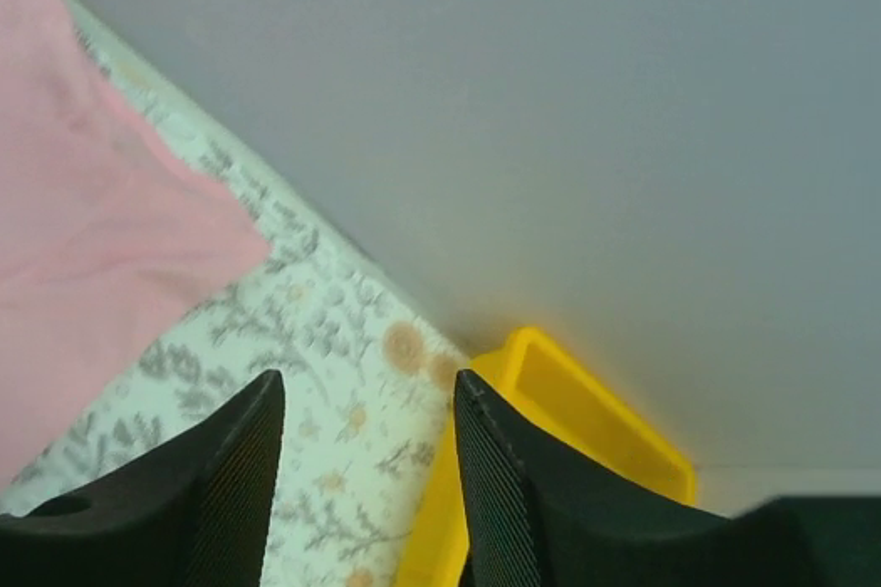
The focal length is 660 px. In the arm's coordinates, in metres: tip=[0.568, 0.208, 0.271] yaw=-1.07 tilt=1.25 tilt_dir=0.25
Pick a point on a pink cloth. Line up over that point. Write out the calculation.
Pink cloth: pixel (24, 233)
Going straight down, the gripper lands at: (85, 449)
Offset right in the picture ≈ -0.046 m
Offset up in the picture ≈ 0.107 m
Picture right, in the arm's axes = (cos(yaw), sin(yaw)) = (cos(-1.07), sin(-1.07)) = (0.480, -0.877)
Picture up, in the arm's axes = (-sin(yaw), cos(yaw)) = (0.877, 0.480)
Move = offset right × picture right + offset up × picture up = -0.046 × (0.480, -0.877) + 0.107 × (0.877, 0.480) = (0.072, 0.092) m
Goal = tip + move = (0.568, 0.208) + (0.072, 0.092) = (0.640, 0.300) m
Length of the move = √(0.072² + 0.092²) = 0.117 m
Lined up to begin with (within 0.02 m)? 0.117 ≥ 0.02, so no
